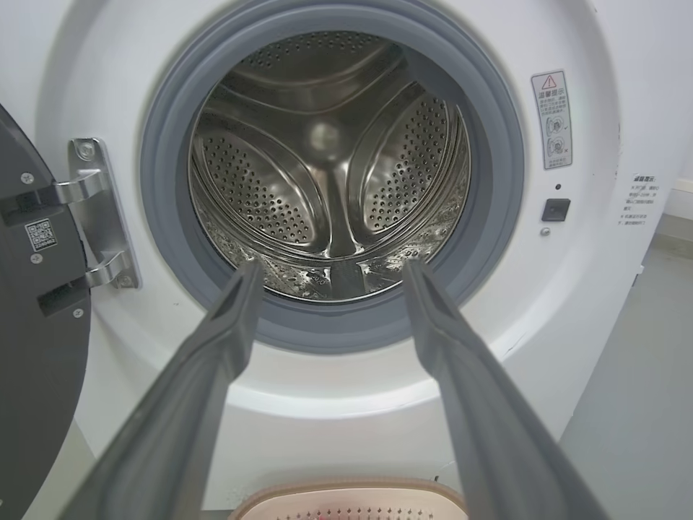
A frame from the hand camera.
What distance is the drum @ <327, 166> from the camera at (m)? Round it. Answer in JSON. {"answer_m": 0.70}
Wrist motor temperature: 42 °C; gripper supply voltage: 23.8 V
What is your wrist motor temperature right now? My wrist motor temperature is 42 °C.
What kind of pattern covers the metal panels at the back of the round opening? Rows of small round holes
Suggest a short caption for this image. Gripper facing an open washing machine
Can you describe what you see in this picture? Two grey gripper fingers point toward the open door of a white front-loading washing machine with a shiny metal drum, and a pale pink basket sits below it.
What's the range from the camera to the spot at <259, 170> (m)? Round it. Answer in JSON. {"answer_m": 0.70}
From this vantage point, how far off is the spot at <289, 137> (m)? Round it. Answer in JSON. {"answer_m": 0.66}
